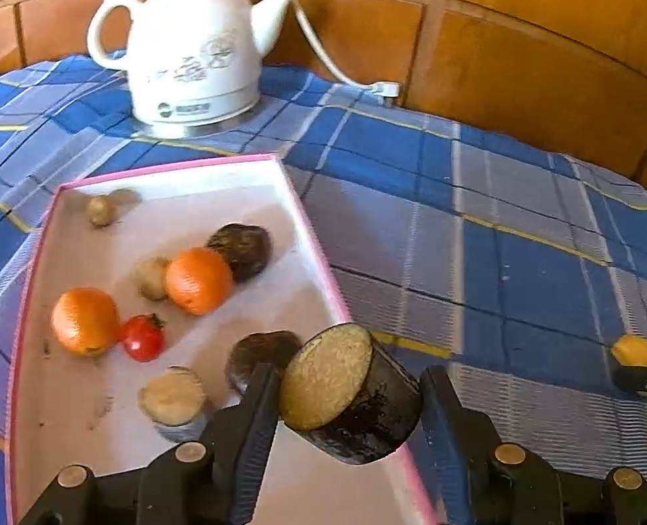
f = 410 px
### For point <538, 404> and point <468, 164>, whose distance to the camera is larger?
Point <468, 164>

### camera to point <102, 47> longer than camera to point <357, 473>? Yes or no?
Yes

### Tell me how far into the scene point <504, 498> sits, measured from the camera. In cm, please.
Around 6.2 centimetres

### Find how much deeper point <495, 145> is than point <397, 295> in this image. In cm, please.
Around 19.6 centimetres

